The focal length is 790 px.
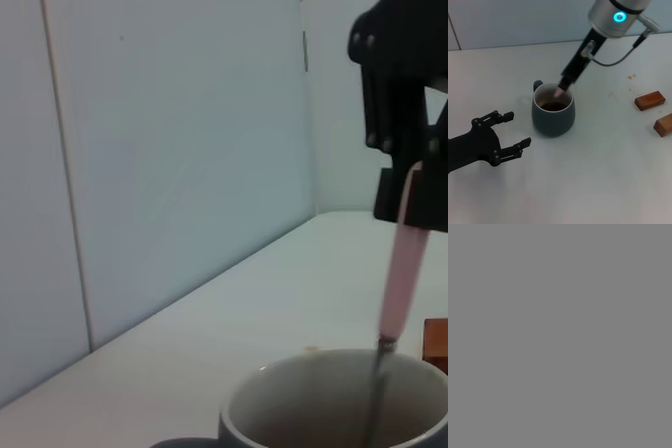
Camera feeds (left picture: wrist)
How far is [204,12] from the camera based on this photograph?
68.8cm

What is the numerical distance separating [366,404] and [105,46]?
14.71 inches

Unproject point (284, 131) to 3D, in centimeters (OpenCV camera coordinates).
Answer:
(6.3, -9.8, 83.0)

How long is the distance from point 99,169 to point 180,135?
4.21 inches

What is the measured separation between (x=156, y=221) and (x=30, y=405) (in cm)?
18.7

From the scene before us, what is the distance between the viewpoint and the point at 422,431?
268 mm

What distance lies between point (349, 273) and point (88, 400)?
0.268m

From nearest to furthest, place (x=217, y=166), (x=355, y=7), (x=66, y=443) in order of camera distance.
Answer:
(x=66, y=443)
(x=217, y=166)
(x=355, y=7)

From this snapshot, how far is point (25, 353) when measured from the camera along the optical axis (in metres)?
0.526

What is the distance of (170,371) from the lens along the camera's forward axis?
527 mm

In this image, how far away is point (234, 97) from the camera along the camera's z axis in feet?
2.424

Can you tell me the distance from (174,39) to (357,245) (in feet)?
0.860

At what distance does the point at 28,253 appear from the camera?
52.2 centimetres

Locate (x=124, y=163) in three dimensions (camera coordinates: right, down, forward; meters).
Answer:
(-0.074, -0.045, 0.603)

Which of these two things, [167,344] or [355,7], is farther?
[355,7]

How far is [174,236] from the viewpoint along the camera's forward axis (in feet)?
2.178

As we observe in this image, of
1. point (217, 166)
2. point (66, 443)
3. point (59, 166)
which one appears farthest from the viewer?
point (217, 166)

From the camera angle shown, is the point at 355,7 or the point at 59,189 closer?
the point at 59,189

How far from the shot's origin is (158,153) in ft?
2.096

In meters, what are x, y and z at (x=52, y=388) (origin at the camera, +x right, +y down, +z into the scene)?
(-0.109, 0.105, 0.527)

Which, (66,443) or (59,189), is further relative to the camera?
(59,189)

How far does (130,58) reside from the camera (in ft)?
1.981

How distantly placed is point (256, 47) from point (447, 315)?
341 mm
